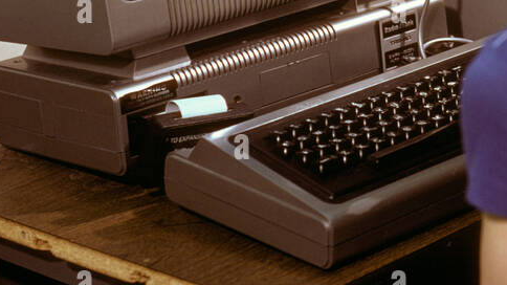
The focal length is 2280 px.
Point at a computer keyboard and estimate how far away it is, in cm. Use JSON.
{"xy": [337, 165], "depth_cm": 193.2}
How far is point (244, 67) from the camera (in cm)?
209.6
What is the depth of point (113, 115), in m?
2.00
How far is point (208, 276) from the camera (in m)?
1.87
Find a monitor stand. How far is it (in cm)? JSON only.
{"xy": [195, 83], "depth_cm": 205.1}
